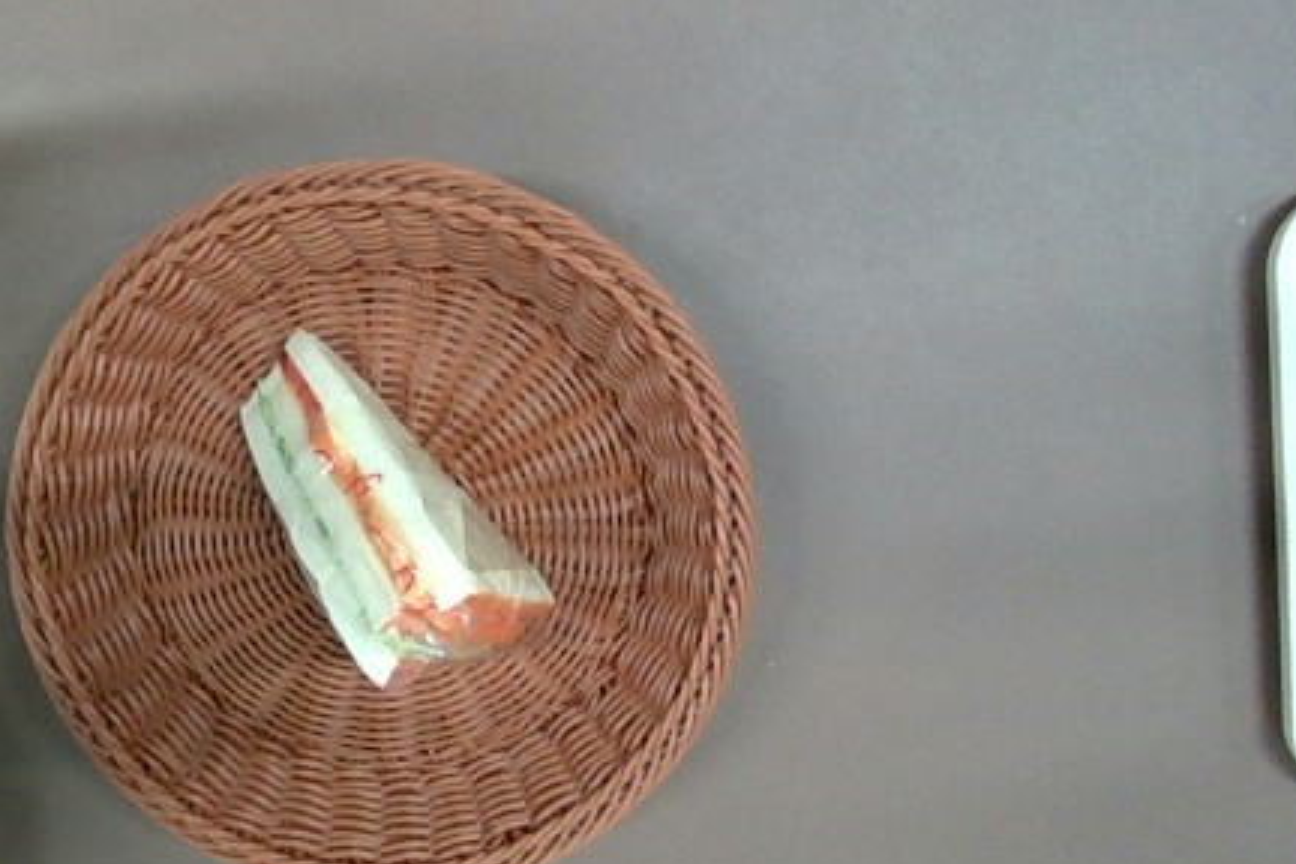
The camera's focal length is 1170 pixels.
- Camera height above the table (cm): 49.9
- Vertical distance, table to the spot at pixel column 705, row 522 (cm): 4.8
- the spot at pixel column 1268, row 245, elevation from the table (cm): 0.0
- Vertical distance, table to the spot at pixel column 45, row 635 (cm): 5.3
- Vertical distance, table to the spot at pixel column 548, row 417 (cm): 1.5
